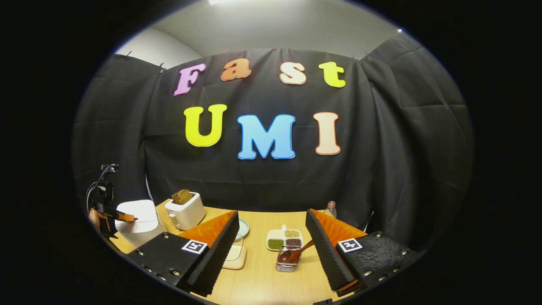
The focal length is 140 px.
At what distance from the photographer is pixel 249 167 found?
0.778 metres

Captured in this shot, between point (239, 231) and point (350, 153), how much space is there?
2.615 feet

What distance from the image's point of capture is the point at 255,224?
590mm

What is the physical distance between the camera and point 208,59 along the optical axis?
28.23 inches

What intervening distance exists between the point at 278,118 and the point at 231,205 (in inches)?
26.48

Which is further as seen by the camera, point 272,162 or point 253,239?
point 272,162

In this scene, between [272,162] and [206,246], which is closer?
[206,246]

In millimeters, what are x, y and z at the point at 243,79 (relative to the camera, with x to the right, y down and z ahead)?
(-186, -552, 743)

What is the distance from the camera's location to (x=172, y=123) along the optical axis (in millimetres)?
742

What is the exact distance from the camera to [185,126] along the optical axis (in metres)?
0.749

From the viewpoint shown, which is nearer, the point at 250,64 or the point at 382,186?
the point at 382,186

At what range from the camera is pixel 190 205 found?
492mm

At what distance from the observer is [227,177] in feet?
2.559

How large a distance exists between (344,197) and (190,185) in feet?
3.306

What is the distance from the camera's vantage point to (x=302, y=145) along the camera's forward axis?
2.547 feet

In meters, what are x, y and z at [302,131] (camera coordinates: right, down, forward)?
(0.174, -0.152, 0.772)

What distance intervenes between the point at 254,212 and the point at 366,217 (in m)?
0.725
